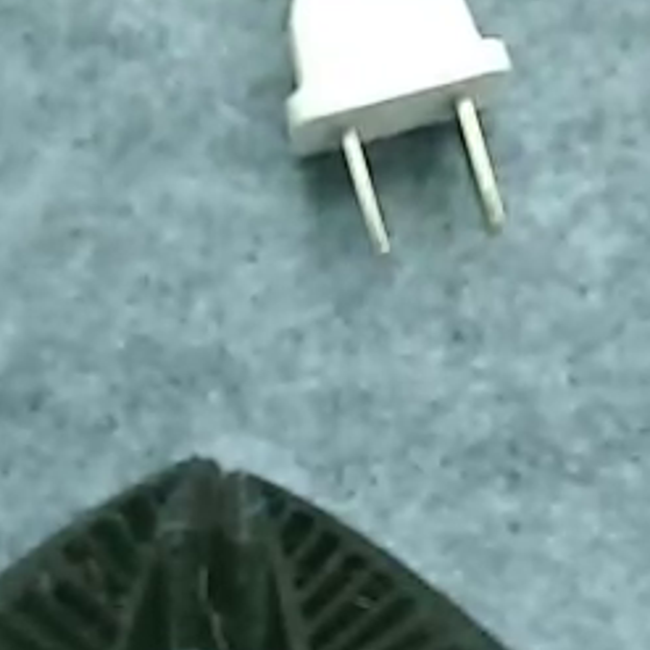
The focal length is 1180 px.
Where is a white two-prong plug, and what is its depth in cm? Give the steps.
Location: (396, 56)
Edges: (291, 22), (470, 9)
Apparent size = sqrt((470 - 291)^2 + (22 - 9)^2) = 179 px
Actual size: about 1.9 cm
Distance = focal length * actual size / apparent size = 1180 * 1.9 / 179 = 12.5 cm
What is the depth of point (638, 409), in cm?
13.2
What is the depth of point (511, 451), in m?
0.131
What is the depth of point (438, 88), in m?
0.121
